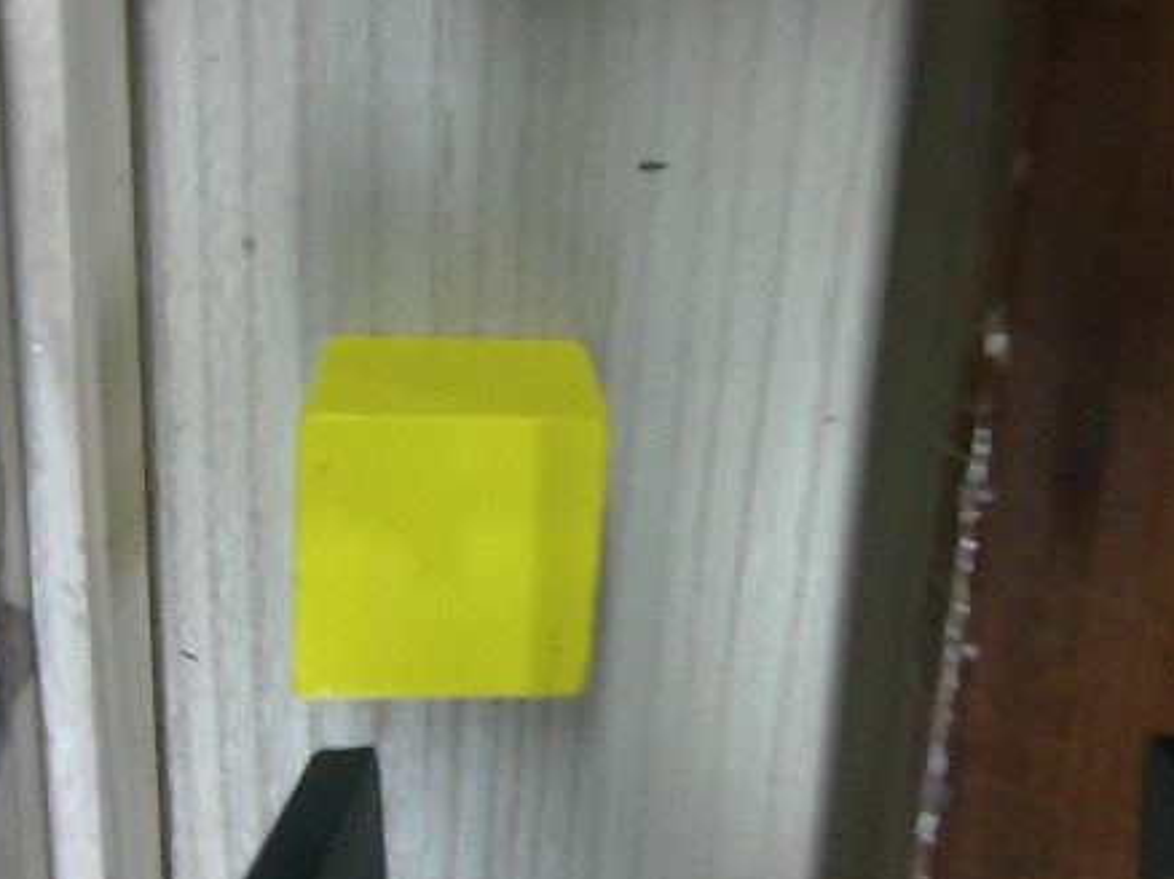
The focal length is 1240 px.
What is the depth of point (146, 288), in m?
0.23
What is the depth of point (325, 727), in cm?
25.7
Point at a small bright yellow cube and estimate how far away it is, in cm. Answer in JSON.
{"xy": [448, 454], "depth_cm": 19.5}
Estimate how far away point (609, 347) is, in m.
0.24
